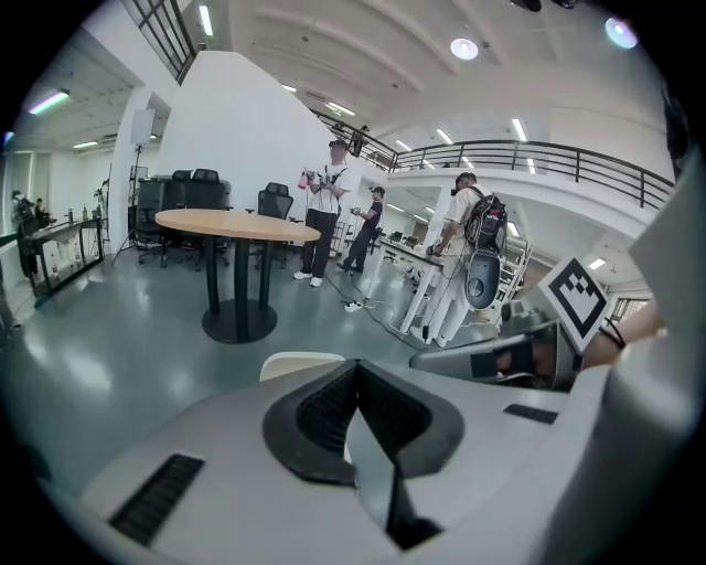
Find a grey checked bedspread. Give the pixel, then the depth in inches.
Not in the image
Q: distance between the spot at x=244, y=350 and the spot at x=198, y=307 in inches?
23.7
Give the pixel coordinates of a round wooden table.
x=238, y=230
